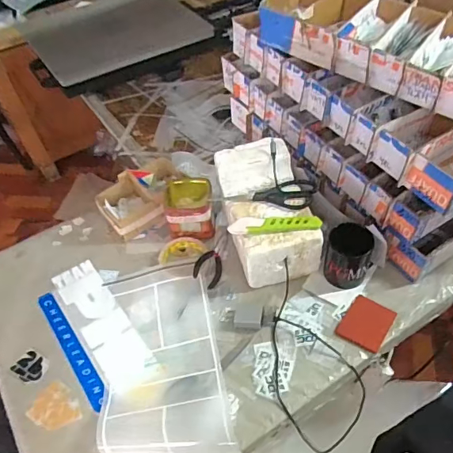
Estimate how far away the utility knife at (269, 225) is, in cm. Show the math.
Edges: (228, 227), (322, 223)
Physical size across the view ≈ 16.4 cm
Size in the image = √((322 − 228)² + (227 − 223)²) = 94 px
Focal length ≈ 440 px
Distance from the camera = focal length × physical size ÷ size in the image = 440 × 16.4 ÷ 94 = 76.8 cm
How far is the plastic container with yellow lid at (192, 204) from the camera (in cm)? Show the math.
Edges: (189, 177), (189, 237)
Physical size across the view ≈ 12.0 cm
Size in the image = 237 − 177 = 60 px
Distance from the camera = focal length × physical size ÷ size in the image = 440 × 12.0 ÷ 60 = 88.0 cm
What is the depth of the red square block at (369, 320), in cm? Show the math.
Edges: (344, 313), (387, 335)
Physical size across the view ≈ 8.4 cm
Size in the image = √((387 − 344)² + (335 − 313)²) = 48 px
Distance from the camera = focal length × physical size ÷ size in the image = 440 × 8.4 ÷ 48 = 77.0 cm
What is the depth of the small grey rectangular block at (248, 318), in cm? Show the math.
Edges: (233, 317), (264, 317)
Physical size across the view ≈ 5.4 cm
Size in the image = 264 − 233 = 31 px
Distance from the camera = focal length × physical size ÷ size in the image = 440 × 5.4 ÷ 31 = 76.6 cm
